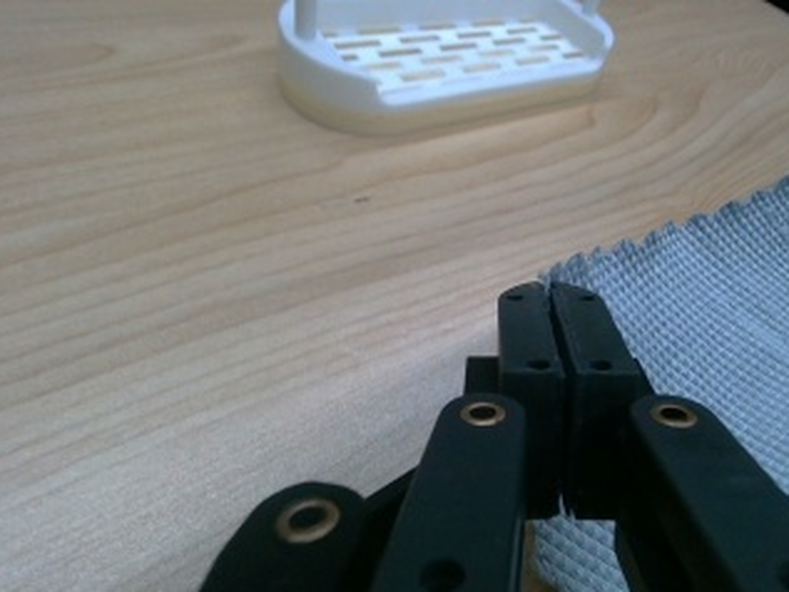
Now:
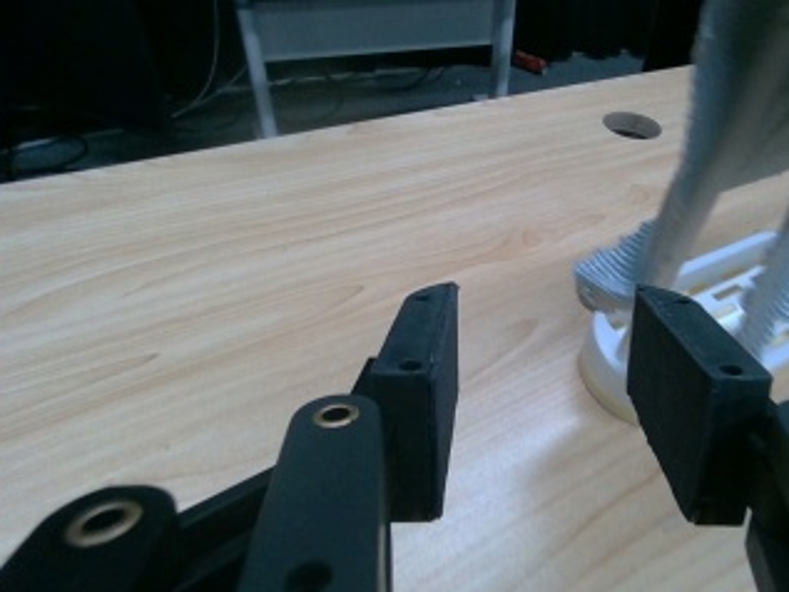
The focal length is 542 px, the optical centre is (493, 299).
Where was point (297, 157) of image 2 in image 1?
out of view
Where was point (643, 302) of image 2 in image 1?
on the gripper
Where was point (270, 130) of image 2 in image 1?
out of view
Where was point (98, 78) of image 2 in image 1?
out of view
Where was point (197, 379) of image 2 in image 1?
out of view
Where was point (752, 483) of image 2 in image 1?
on the gripper
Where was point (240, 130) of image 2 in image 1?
out of view
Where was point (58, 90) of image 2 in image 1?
out of view
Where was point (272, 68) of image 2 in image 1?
out of view
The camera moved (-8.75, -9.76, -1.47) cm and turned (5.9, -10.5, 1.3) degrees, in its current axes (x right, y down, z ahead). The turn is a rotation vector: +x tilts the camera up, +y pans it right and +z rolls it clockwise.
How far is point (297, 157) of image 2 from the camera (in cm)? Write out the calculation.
Same point in image 1: out of view, so can't triangulate
Estimated depth ~ 36.5 cm
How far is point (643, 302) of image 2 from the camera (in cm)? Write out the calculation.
Same point in image 1: it moves with the camera, so can't triangulate
Estimated depth ~ 9.7 cm
